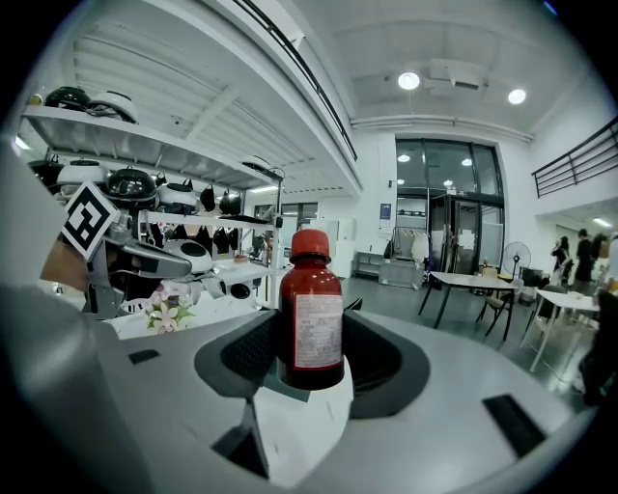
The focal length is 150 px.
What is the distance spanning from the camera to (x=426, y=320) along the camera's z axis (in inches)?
69.13

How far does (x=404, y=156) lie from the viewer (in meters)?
3.93

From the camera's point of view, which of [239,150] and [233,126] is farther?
[239,150]

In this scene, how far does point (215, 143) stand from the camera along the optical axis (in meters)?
2.21

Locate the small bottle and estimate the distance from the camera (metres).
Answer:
(311, 324), 0.080 metres

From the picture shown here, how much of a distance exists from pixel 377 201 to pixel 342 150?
2.27 metres

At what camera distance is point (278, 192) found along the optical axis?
138.4 centimetres

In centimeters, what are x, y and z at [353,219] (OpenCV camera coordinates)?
(131.7, -66.6, 435.5)

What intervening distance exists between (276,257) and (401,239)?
3707 millimetres

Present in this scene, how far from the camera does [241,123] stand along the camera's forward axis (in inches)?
71.54

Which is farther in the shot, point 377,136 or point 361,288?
point 377,136

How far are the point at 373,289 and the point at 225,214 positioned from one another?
128.13 inches

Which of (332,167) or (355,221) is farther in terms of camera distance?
(355,221)

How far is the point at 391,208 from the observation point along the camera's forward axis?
3.88m

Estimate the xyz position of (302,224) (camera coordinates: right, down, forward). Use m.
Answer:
(-0.320, -0.666, 5.714)

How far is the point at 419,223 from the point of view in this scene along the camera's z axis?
146.38 inches

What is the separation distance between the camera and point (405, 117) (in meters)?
3.17

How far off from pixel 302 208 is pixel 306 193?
66.6cm
